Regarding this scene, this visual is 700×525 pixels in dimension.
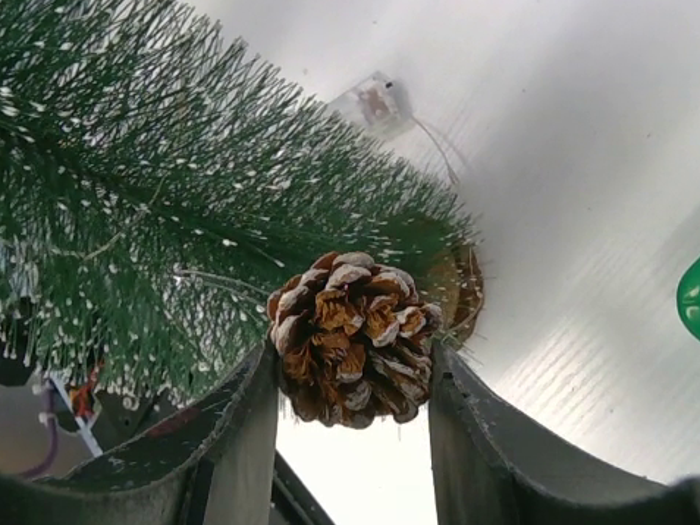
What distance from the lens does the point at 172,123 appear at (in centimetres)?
14.6

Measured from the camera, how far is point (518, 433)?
0.088m

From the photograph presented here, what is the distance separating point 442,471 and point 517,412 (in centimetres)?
2.2

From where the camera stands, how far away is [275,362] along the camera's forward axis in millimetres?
134

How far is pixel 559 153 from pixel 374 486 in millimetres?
227

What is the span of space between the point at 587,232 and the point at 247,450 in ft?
0.836

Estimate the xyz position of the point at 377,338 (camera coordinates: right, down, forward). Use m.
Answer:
(0.006, 0.017, 0.126)

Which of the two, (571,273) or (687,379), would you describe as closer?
(687,379)

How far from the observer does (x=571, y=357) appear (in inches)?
11.62

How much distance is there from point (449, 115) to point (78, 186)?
24.7 centimetres

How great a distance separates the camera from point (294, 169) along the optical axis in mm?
165

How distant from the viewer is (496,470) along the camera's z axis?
73mm

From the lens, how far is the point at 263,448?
3.97 inches

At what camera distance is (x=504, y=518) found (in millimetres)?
64

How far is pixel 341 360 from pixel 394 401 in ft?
0.051

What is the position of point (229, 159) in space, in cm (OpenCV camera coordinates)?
(-3.2, -2.8, 15.6)

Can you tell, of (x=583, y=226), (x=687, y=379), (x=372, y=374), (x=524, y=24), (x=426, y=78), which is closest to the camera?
(x=372, y=374)

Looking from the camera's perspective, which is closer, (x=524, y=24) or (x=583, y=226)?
(x=583, y=226)

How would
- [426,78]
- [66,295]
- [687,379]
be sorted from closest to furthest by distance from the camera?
1. [66,295]
2. [687,379]
3. [426,78]

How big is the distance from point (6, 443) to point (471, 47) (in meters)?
0.587

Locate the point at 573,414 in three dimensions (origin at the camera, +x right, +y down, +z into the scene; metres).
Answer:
(0.116, 0.079, 0.292)

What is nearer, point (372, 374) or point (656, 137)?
point (372, 374)

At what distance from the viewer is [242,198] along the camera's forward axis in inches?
6.33
